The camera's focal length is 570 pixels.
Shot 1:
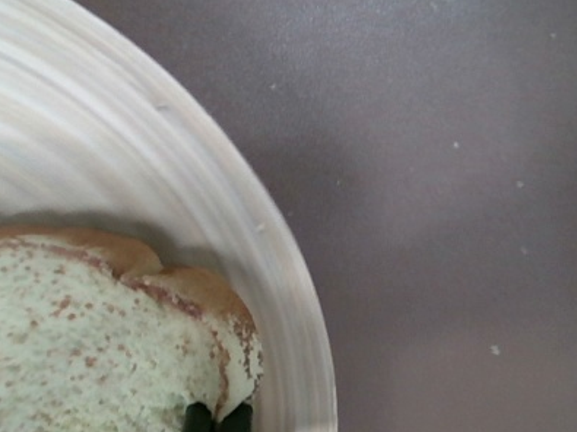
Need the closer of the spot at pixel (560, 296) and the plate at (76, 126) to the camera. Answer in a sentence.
The plate at (76, 126) is the nearer one.
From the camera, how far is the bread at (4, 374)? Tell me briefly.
Roughly 15.6 cm from the viewpoint.
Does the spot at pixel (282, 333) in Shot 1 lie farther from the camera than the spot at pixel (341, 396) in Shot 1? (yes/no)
No.
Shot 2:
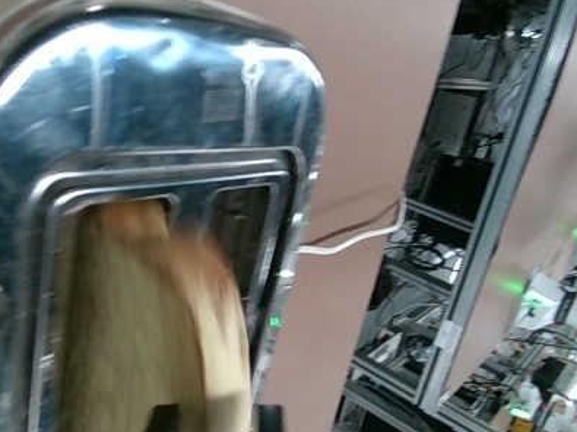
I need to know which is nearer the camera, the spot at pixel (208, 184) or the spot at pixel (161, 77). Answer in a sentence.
I'd say the spot at pixel (161, 77).
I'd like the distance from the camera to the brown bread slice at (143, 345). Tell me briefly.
15.4 cm or so.
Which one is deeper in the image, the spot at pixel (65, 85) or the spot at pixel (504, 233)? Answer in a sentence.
The spot at pixel (504, 233) sits farther back.
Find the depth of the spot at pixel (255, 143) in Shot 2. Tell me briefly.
19.2 cm.
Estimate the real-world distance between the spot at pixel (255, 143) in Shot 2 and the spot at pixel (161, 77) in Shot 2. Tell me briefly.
About 5.0 cm apart.
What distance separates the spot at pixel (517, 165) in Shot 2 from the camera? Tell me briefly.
About 125.9 cm from the camera.
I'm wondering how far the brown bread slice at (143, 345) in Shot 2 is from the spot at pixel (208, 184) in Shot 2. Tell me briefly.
Best guess: 5.5 cm.
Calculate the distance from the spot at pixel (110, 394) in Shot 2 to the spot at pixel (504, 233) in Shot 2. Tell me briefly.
approx 129.3 cm
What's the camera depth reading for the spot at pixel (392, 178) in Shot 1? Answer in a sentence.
I'd estimate 19.6 cm.
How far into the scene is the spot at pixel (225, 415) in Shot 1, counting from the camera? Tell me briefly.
About 14.7 cm.
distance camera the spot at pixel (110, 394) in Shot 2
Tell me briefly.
About 16.2 cm.
